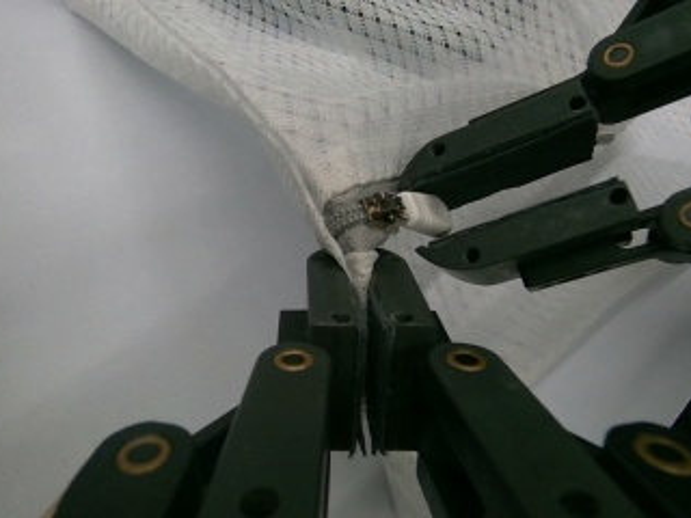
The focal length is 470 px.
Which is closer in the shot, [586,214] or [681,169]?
[586,214]

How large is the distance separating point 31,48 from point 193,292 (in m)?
0.151

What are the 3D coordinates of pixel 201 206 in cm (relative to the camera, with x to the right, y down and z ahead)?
(-5.3, -2.0, 17.0)

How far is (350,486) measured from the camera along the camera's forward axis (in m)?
0.124

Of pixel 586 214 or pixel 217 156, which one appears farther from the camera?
pixel 217 156

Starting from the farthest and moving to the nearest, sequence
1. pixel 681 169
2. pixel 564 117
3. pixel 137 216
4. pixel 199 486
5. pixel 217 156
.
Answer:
pixel 681 169 > pixel 217 156 > pixel 137 216 > pixel 564 117 > pixel 199 486

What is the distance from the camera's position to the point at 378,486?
0.404ft

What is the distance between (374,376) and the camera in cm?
8.0

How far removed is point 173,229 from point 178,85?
0.083 metres

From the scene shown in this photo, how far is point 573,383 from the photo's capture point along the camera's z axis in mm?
159

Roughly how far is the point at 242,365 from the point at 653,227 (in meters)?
0.107

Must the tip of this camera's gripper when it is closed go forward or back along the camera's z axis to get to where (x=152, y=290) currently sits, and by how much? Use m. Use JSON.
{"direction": "forward", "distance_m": 0.032}

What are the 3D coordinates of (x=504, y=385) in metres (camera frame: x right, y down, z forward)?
(0.020, 0.016, 0.063)

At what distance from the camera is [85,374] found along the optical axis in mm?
127

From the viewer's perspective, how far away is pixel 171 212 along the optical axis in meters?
0.165

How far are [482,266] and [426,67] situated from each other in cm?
13.7

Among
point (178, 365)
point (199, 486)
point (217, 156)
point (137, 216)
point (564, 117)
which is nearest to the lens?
point (199, 486)

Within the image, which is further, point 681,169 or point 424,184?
point 681,169

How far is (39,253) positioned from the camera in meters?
0.145

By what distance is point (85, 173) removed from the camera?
6.57 inches

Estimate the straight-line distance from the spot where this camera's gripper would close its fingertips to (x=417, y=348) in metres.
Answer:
0.042

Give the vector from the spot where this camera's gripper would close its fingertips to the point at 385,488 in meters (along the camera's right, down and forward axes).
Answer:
(0.011, 0.054, 0.011)

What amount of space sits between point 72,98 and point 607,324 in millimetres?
228

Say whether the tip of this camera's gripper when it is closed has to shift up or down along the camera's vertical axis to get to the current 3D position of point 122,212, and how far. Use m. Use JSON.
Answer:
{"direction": "up", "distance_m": 0.024}

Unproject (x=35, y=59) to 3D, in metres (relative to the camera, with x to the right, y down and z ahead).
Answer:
(-0.138, -0.089, 0.197)

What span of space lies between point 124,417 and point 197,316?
0.036 meters

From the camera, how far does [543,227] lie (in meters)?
0.099
